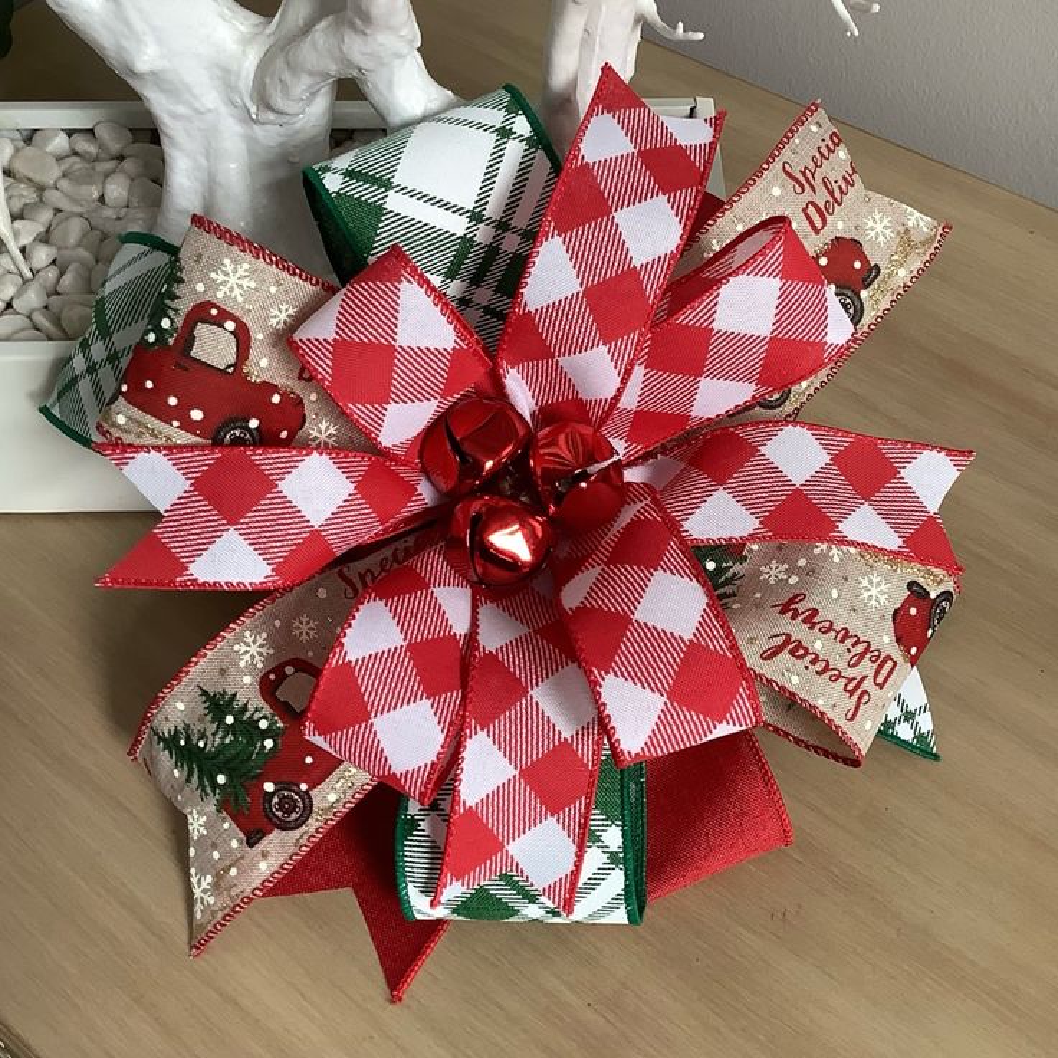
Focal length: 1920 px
The depth of the green and white plaid ribbon at (x=443, y=203) is 531 millimeters.
Judging by eye, the red jingle bell at (x=472, y=443) is 514 millimeters from the camera.
The vector from the green and white plaid ribbon at (x=443, y=203) to the red jingle bell at (x=472, y=443) has a length of 70 millimeters.
From the image, the width of the red jingle bell at (x=472, y=443) is estimated at 29 millimeters.
The green and white plaid ribbon at (x=443, y=203) is roughly 65 millimeters across.
